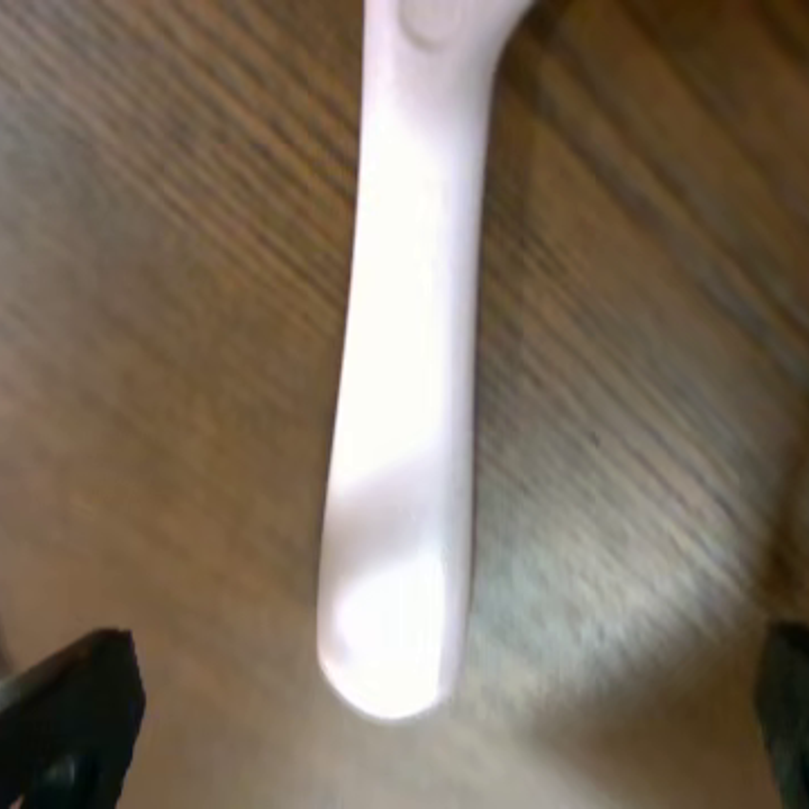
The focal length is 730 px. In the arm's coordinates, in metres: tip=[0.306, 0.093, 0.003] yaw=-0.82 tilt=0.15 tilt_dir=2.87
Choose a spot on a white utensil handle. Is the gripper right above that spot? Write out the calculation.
White utensil handle: pixel (398, 482)
Going straight down, the gripper lands at: (456, 609)
Error right in the image ~ -0.008 m
Error up in the image ~ 0.022 m
Image right, in the arm's axes = (cos(yaw), sin(yaw)) = (cos(-0.82), sin(-0.82)) = (0.682, -0.731)
Image up, in the arm's axes = (-sin(yaw), cos(yaw)) = (0.731, 0.682)
Move = error right * image right + error up * image up = -0.008 * (0.682, -0.731) + 0.022 * (0.731, 0.682) = (0.011, 0.021) m
New position = tip + move = (0.306, 0.093) + (0.011, 0.021) = (0.317, 0.114) m
Distance to move = sqrt(0.011**2 + 0.021**2) = 0.024 m
Lined up (within 0.02 m)? 0.024 >= 0.02, so no
